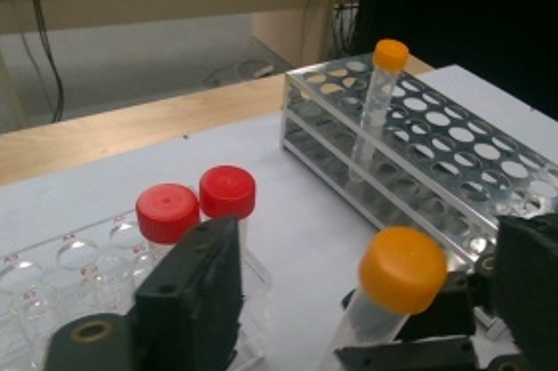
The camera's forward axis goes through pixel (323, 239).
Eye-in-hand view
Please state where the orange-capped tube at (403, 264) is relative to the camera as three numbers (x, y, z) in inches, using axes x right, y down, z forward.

(0.8, 0.2, 4.1)

